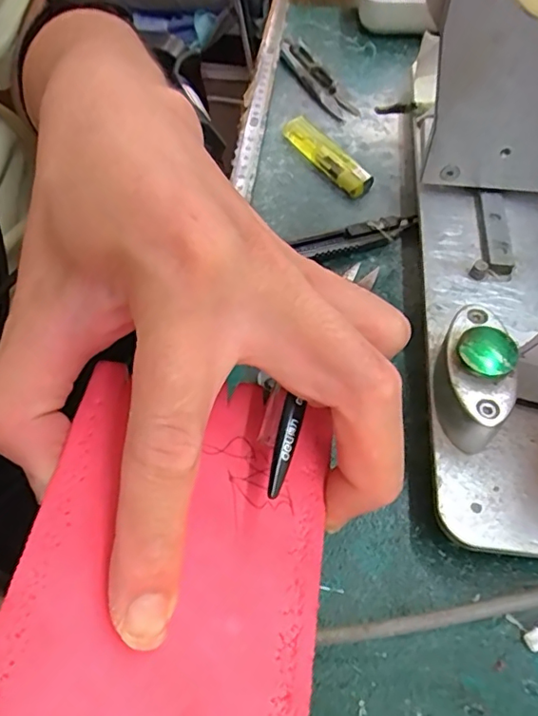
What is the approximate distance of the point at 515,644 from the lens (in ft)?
0.664

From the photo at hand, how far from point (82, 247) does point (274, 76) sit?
1.100 ft

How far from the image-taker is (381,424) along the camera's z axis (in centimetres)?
14.1

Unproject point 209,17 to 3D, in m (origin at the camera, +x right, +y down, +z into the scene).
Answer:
(-0.096, -0.553, 0.877)

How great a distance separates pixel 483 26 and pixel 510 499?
19.9 centimetres

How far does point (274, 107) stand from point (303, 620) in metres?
0.357

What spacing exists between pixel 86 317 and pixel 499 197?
9.71 inches

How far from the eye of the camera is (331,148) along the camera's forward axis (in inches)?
14.09

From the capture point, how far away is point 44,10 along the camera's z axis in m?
0.291

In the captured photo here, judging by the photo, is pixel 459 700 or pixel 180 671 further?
pixel 459 700

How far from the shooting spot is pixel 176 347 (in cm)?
13.0

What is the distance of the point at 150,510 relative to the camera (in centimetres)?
13.0

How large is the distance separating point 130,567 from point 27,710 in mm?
40

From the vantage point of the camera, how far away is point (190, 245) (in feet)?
0.435

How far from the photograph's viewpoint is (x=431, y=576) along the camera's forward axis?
21.7 cm

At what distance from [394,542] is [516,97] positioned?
213 mm

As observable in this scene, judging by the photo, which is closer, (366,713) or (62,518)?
(62,518)

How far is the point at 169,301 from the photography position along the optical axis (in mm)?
130

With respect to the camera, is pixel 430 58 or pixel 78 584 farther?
pixel 430 58

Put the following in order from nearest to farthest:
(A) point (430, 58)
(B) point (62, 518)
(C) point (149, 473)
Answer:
(C) point (149, 473) < (B) point (62, 518) < (A) point (430, 58)

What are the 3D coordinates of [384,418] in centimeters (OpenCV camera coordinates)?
(3.0, 1.6, 14.0)

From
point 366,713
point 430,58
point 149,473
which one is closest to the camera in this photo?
point 149,473

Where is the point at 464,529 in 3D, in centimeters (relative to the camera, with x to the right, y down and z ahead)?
(7.5, 6.6, 20.7)
